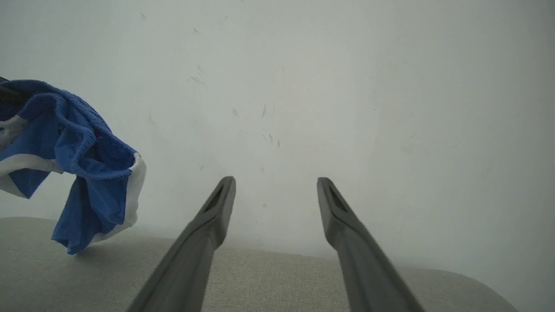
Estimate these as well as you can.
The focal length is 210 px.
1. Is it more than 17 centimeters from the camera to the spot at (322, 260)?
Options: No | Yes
Yes
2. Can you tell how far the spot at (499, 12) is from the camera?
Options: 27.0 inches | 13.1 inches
13.1 inches
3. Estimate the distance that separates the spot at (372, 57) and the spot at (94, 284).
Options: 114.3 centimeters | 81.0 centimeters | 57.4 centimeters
57.4 centimeters
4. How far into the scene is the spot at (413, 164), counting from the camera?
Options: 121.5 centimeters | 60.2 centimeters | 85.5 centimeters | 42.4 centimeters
42.4 centimeters
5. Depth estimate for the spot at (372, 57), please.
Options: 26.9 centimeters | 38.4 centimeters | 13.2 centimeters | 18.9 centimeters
38.4 centimeters
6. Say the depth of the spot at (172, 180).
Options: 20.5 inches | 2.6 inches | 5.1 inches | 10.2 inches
20.5 inches
